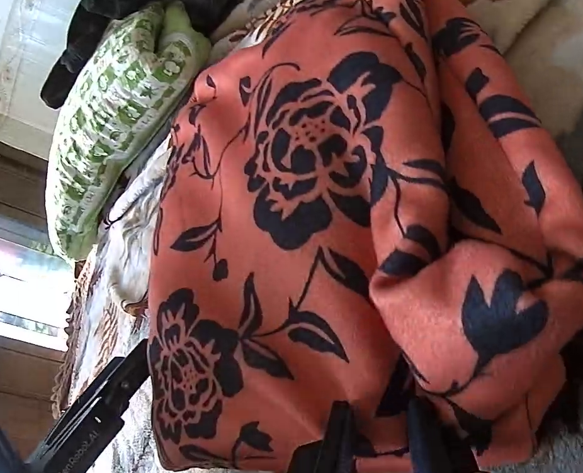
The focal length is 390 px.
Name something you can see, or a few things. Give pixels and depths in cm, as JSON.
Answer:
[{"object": "garment", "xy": [320, 217], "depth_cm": 13.3}]

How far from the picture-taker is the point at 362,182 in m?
0.128

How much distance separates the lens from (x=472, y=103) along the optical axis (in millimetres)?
123

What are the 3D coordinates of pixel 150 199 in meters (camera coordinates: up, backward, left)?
(0.059, -0.531, 0.203)

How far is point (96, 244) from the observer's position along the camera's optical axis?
0.762 meters

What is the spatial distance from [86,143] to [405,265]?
0.633 metres

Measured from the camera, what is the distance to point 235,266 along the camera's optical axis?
162mm

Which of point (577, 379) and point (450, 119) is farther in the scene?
point (450, 119)

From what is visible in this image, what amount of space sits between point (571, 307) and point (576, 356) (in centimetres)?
2.9

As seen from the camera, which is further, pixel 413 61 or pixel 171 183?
pixel 171 183

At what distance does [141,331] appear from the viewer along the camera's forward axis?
37.3 centimetres

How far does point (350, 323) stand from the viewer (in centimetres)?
11.5

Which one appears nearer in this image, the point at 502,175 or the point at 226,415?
the point at 502,175

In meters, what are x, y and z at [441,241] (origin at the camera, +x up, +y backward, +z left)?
(-0.001, -0.104, -0.042)

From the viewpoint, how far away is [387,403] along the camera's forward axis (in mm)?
106

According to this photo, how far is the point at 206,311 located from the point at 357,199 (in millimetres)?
82

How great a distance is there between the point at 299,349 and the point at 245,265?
0.045 m

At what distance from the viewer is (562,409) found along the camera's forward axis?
87 millimetres
